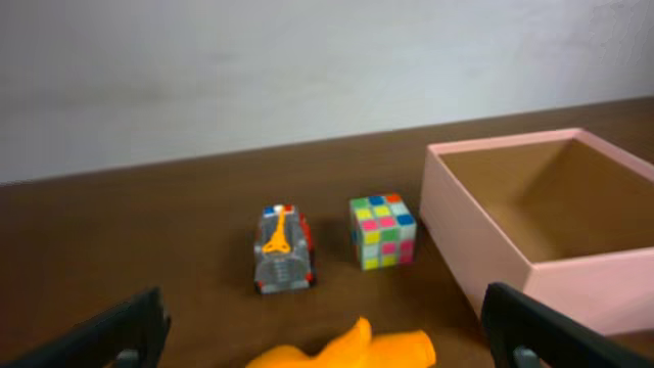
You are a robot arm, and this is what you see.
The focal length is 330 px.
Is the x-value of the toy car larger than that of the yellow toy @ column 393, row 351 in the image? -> no
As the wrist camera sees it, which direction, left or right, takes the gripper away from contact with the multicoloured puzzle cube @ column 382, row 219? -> left
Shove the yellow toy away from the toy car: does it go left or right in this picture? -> right
